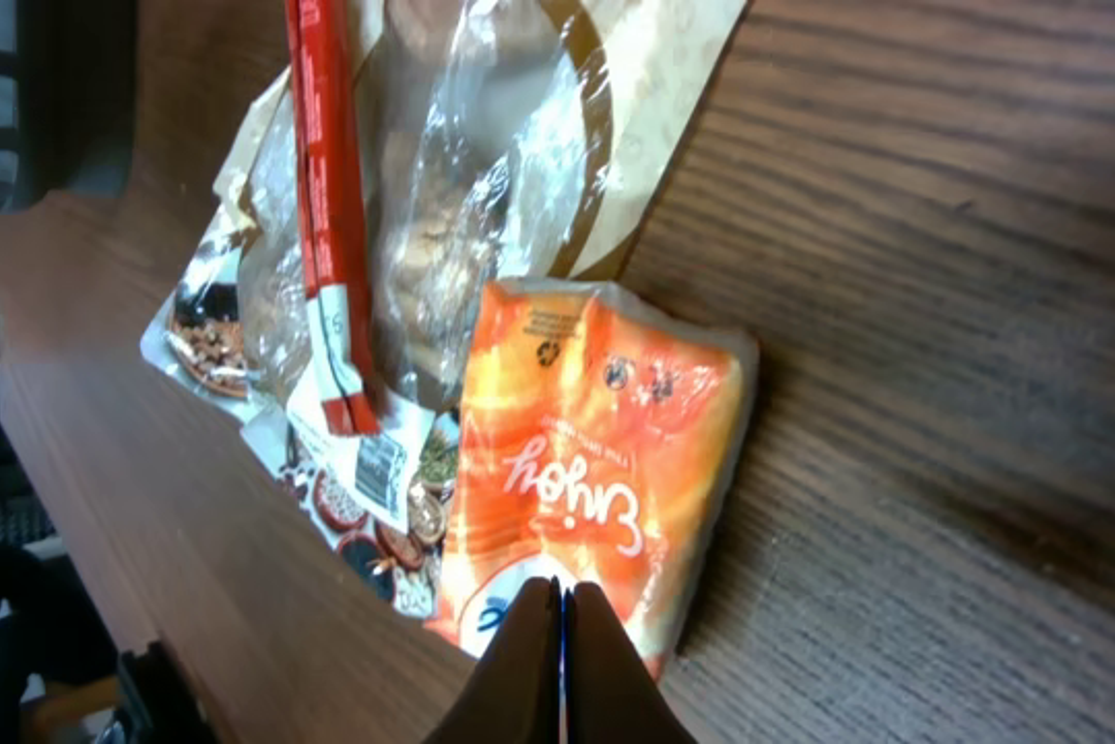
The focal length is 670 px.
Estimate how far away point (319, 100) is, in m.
0.152
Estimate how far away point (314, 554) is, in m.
0.245
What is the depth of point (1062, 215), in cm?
9.4
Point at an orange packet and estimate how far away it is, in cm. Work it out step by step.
Position in the image: (608, 389)
Opposite edges: (461, 457), (721, 496)
Size in pixels = sqrt((721 - 461)^2 + (496 - 457)^2) = 263 px
Actual size ≈ 4.6 cm
Distance from the camera = focal length * actual size / size in pixels = 670 * 4.6 / 263 = 11.7 cm
